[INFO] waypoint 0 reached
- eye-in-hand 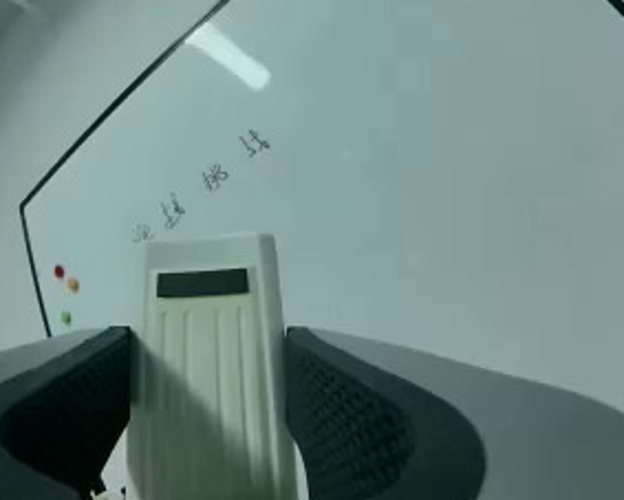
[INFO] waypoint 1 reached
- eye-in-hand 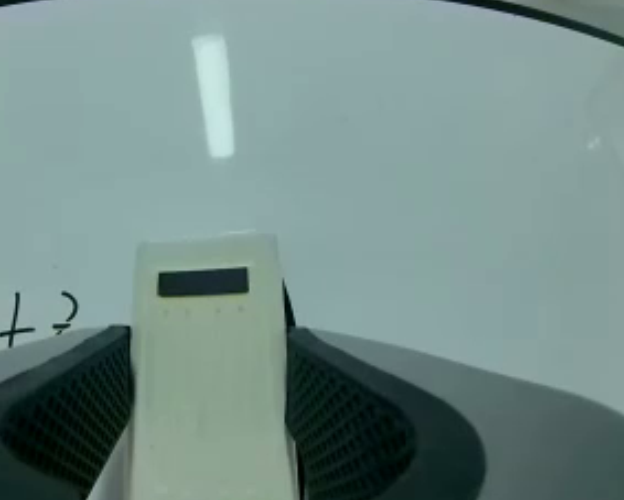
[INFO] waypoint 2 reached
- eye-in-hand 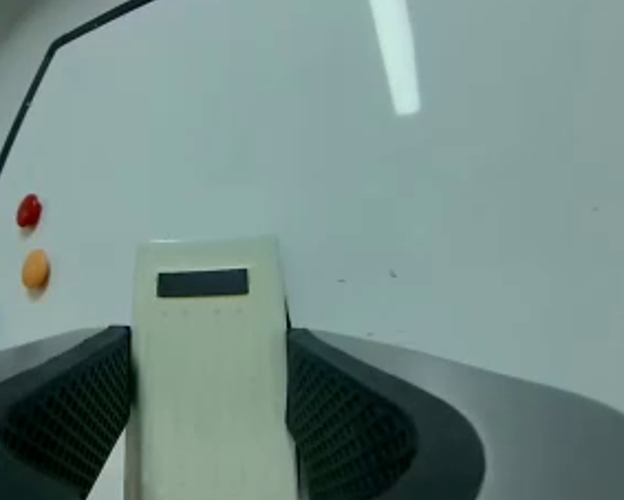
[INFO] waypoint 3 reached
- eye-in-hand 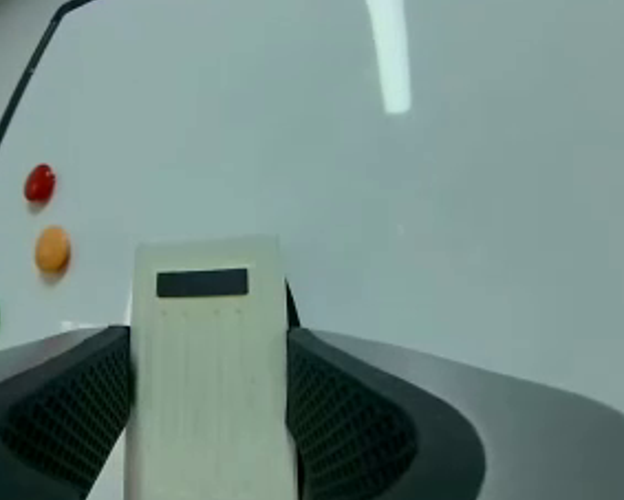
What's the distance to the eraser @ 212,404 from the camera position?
about 10.0 cm
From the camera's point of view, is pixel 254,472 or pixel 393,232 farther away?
pixel 393,232
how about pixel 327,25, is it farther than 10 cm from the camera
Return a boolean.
true
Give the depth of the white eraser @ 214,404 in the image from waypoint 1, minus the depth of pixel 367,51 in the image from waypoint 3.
-5.0 cm
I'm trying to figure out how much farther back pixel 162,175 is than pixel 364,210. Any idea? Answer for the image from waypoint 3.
about 2.4 cm
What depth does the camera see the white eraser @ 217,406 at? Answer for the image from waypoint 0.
about 10.9 cm
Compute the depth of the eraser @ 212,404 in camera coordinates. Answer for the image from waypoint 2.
about 9.9 cm
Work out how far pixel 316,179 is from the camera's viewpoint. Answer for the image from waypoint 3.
about 15.0 cm
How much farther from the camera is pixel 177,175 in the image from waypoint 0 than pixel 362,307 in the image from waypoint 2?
37.4 cm
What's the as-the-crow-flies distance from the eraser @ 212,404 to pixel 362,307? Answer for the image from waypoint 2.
about 6.9 cm
